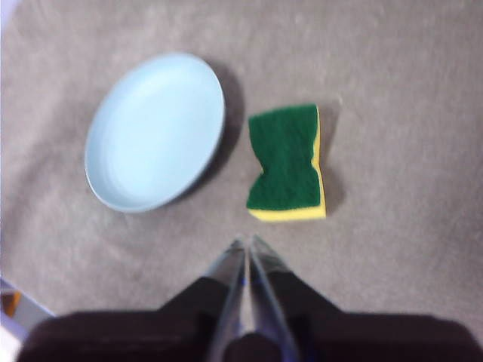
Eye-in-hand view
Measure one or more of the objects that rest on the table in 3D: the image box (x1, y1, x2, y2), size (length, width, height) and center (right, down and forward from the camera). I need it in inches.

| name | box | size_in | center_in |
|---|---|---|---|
| green and yellow sponge | [247, 104, 326, 222] | [3.9, 2.6, 1.5] | [1.7, -0.5, 12.3] |
| light blue plate | [85, 54, 224, 212] | [7.8, 7.7, 0.9] | [-4.4, -2.5, 16.6] |

